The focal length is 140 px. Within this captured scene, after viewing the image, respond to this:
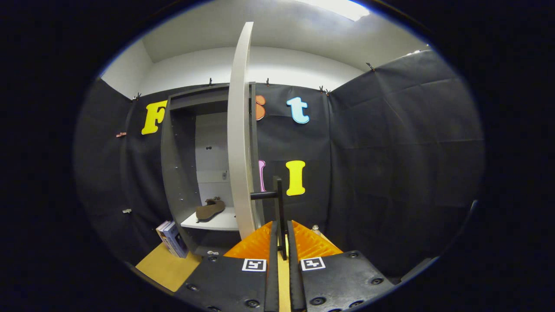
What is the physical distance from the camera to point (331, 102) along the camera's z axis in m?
0.414

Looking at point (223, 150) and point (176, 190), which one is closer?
point (176, 190)

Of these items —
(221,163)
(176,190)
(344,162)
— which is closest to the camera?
(176,190)

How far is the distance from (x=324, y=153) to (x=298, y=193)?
0.155 m

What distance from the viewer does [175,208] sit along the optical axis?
0.149 metres

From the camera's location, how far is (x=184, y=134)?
19.2cm

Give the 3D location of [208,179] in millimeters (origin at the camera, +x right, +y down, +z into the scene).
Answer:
(-131, 36, 231)

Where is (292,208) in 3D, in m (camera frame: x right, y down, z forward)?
(0.032, 0.156, 0.390)

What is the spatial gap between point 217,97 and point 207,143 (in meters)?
0.109

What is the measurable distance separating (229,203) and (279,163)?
191 millimetres

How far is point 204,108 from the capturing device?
0.182m

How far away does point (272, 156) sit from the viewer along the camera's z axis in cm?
37.6

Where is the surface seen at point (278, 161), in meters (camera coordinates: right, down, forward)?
(-0.009, 0.000, 0.380)

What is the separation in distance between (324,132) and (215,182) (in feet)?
1.119

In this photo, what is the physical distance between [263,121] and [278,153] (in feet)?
0.354

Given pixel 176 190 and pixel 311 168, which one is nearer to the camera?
pixel 176 190

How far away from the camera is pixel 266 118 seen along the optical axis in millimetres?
371

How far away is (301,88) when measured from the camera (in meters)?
0.399

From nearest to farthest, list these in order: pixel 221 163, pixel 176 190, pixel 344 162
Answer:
pixel 176 190 → pixel 221 163 → pixel 344 162

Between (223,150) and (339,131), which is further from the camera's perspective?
(339,131)

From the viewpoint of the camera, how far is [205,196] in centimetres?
22.6

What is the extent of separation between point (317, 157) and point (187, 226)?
1.221 feet

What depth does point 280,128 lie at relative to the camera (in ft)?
1.246
